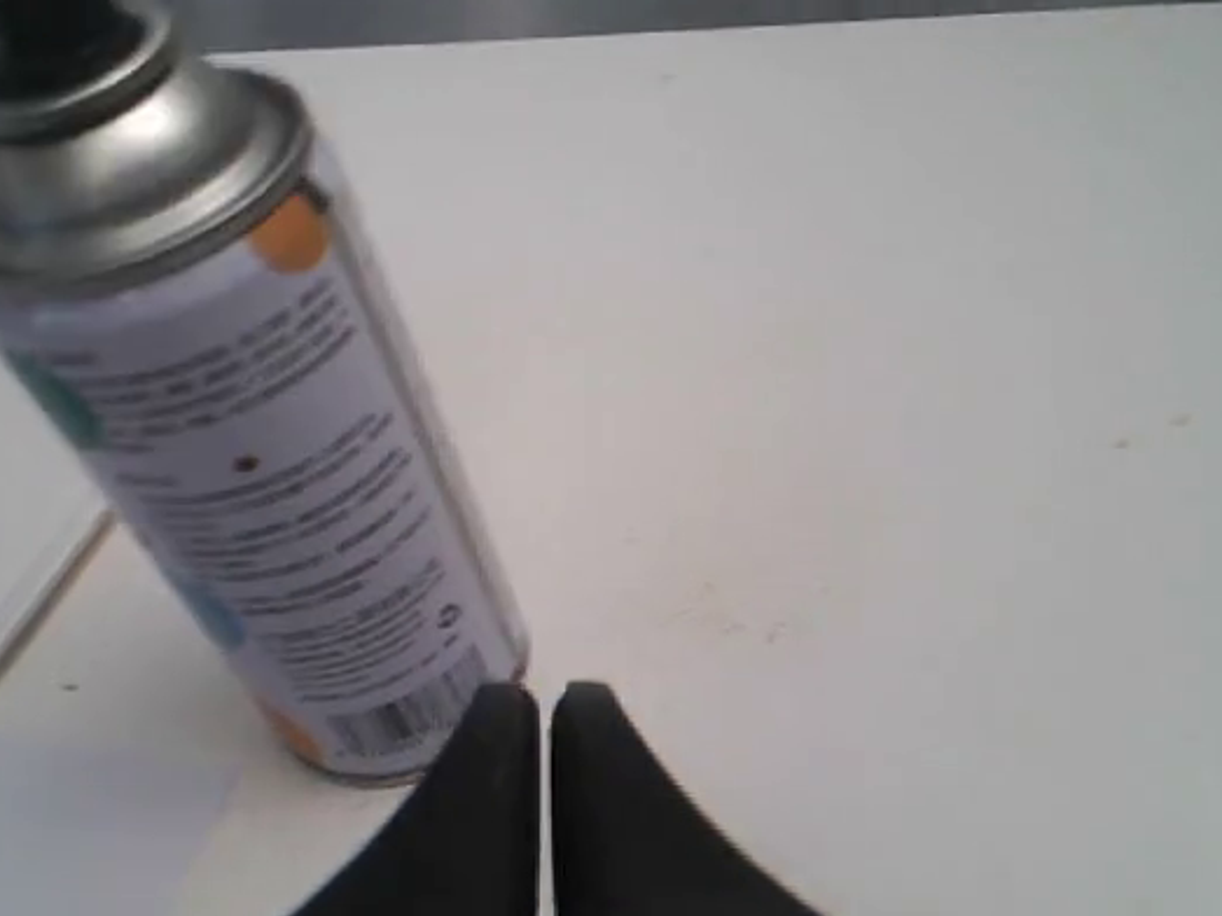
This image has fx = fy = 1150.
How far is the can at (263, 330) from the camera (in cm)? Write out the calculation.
True span ≈ 5.4 cm
Edge pixels: (85, 463), (370, 252)
Apparent span = sqrt((370 - 85)^2 + (463 - 252)^2) = 355 px
Depth = focal length * true span / apparent span = 1150 * 5.4 / 355 = 17.5 cm
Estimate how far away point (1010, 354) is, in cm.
29.4
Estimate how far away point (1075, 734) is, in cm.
21.9
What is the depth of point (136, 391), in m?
0.16
